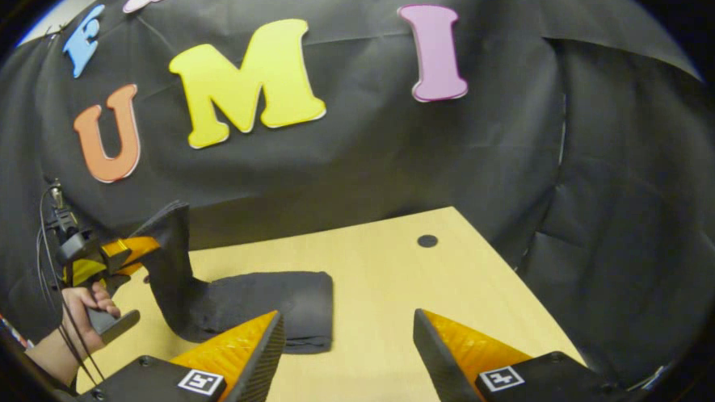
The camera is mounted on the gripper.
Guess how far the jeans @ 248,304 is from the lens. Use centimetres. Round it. 46 centimetres
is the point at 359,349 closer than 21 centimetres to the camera no
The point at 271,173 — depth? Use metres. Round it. 0.62 metres
